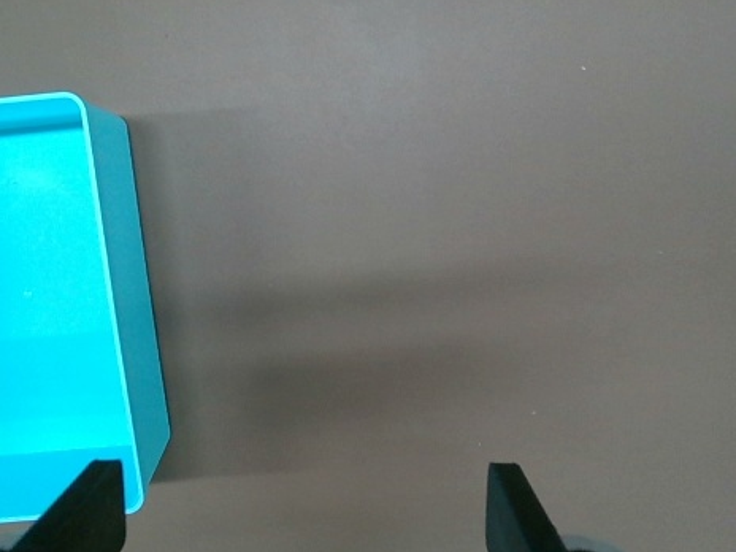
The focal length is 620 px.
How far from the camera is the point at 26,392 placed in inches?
22.19

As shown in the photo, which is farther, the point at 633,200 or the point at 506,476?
the point at 633,200

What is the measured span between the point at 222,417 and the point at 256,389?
0.139 ft

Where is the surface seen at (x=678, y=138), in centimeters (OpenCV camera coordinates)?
(26.5, -11.8, 52.6)

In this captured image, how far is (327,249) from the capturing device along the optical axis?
54.1 centimetres

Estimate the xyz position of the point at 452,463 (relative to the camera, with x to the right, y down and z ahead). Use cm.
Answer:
(7.8, 17.4, 58.4)

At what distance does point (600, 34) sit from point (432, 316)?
0.915ft

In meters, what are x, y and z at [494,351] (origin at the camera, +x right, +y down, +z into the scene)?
(0.113, 0.067, 0.562)

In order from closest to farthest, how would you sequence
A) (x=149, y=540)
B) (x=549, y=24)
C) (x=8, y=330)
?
1. (x=549, y=24)
2. (x=8, y=330)
3. (x=149, y=540)

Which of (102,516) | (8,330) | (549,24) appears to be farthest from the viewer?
(8,330)

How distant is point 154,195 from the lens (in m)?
0.528

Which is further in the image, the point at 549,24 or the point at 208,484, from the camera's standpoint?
the point at 208,484

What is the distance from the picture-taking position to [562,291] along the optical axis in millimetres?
552

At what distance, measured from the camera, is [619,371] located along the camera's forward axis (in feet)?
1.865

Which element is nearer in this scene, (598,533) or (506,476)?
(506,476)

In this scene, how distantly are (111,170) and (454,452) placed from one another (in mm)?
388

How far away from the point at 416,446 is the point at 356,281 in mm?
166

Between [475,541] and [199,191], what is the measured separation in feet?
1.367

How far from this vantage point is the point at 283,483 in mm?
585

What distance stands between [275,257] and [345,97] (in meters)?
0.151

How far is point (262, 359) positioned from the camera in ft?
1.839

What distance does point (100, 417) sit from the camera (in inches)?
22.42

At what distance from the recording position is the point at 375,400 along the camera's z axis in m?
0.570
